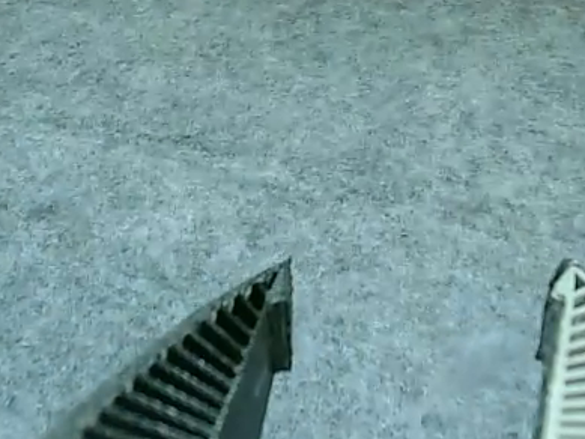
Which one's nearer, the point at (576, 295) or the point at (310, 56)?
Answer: The point at (576, 295) is nearer.
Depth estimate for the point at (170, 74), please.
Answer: About 25.1 cm from the camera.
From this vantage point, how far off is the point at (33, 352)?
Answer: Depth: 19.8 cm.
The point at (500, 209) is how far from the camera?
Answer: 21.0 cm.
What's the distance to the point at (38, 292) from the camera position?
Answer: It's roughly 20.8 cm from the lens.
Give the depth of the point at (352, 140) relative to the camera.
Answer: It's 22.9 cm away.
